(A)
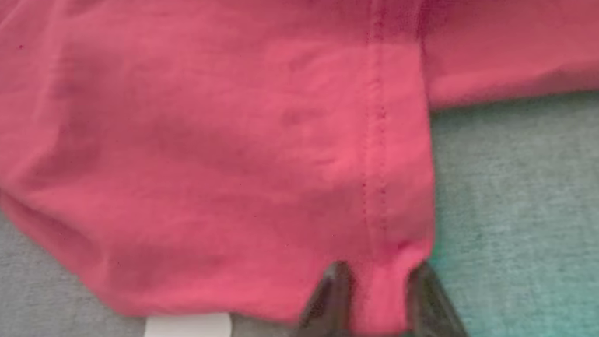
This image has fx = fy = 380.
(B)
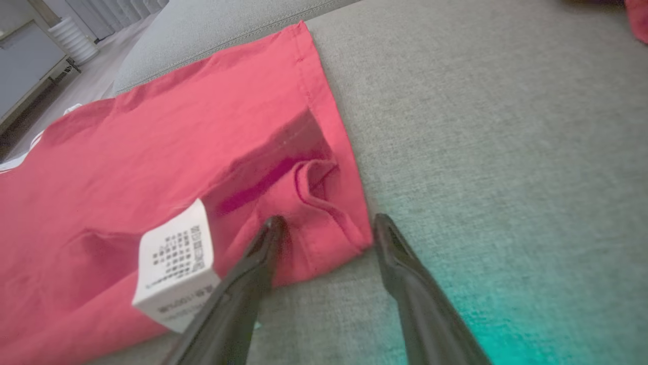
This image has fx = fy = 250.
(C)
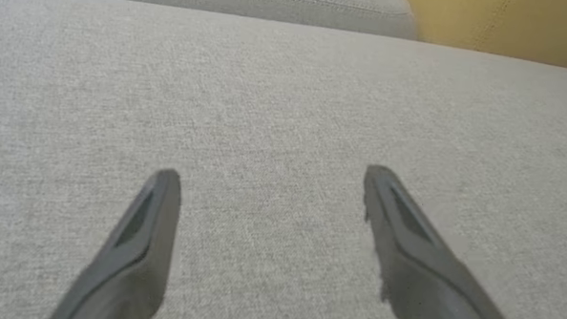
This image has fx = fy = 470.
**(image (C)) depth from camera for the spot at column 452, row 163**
Around 26.1 centimeters.

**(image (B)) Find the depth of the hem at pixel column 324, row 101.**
14.2 centimeters from the camera.

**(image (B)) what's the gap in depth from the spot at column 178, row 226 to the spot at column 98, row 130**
I'd say 13.4 centimeters.

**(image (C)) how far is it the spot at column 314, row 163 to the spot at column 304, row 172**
Best guess: 0.9 centimeters.

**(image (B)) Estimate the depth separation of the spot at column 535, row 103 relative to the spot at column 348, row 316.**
2.3 centimeters farther.

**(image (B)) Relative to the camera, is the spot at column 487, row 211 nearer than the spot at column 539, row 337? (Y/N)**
N.

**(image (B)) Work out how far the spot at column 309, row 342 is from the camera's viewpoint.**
8.5 centimeters from the camera.

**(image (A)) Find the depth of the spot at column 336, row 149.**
It's roughly 10.1 centimeters from the lens.

